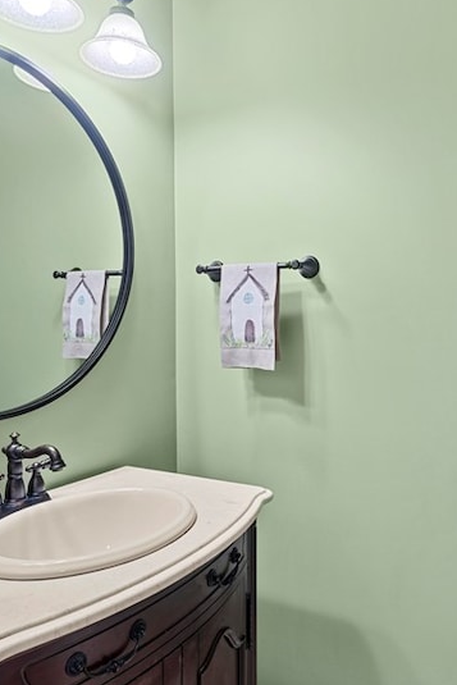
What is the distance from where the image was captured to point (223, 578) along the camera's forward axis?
1190 millimetres

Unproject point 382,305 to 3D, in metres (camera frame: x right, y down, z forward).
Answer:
(0.41, -0.10, 1.46)

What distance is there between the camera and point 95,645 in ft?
2.93

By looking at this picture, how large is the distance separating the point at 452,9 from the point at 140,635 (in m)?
1.53

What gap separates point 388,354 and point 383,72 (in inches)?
29.6

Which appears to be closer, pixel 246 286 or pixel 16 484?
pixel 16 484

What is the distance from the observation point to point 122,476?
1.50m

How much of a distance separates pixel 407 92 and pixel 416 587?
1.29 meters

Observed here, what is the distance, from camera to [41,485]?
1303mm

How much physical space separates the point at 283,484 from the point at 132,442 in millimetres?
456

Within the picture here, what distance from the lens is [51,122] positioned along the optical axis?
142cm

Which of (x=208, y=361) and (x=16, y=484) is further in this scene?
(x=208, y=361)

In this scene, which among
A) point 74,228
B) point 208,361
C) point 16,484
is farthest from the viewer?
point 208,361

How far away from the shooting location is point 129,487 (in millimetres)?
1376

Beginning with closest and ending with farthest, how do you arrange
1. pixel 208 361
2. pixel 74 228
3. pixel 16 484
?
pixel 16 484 < pixel 74 228 < pixel 208 361

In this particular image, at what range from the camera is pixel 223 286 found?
1613mm

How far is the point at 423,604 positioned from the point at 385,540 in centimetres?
18

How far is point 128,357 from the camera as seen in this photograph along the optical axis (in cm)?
167

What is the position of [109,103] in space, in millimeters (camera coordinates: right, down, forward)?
(-331, -677, 1572)

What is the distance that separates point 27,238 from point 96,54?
517mm

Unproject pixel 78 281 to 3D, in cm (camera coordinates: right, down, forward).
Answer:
(-39, -17, 150)

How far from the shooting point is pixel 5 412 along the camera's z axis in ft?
4.36

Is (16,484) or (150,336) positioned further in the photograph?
(150,336)
